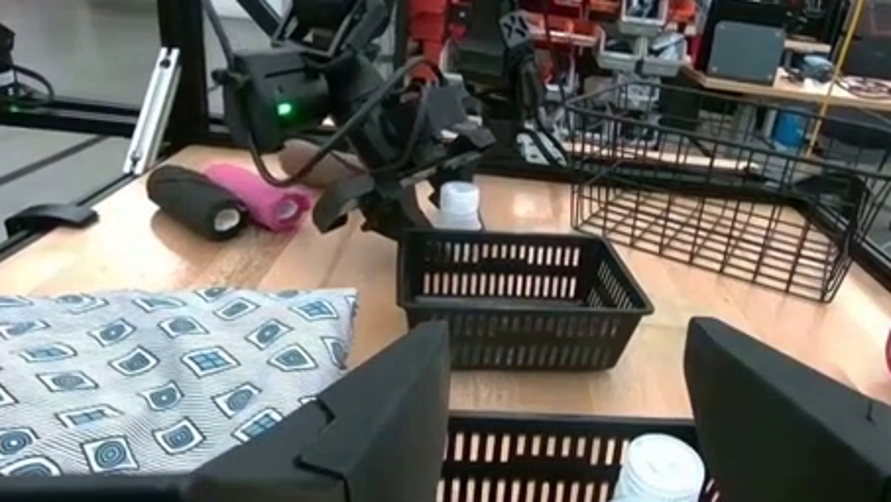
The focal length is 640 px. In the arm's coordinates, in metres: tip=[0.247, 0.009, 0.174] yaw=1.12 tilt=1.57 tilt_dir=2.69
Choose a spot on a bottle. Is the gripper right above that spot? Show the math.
Bottle: at (459, 193)
Going straight down, the gripper lands: below the picture
Gap right in the picture ≈ -0.041 m
Gap up in the picture ≈ 0.424 m
Picture right, in the arm's axes = (cos(yaw), sin(yaw)) = (cos(1.12), sin(1.12)) = (0.436, 0.900)
Picture up, in the arm's axes = (-sin(yaw), cos(yaw)) = (-0.900, 0.436)
Move = gap right × picture right + gap up × picture up = -0.041 × (0.436, 0.900) + 0.424 × (-0.900, 0.436) = (-0.399, 0.148) m
Target = tip + move = (0.247, 0.009) + (-0.399, 0.148) = (-0.152, 0.157) m
Length of the move = √((-0.399)² + 0.148²) = 0.426 m
Lined up (within 0.02 m)? 0.426 ≥ 0.02, so no
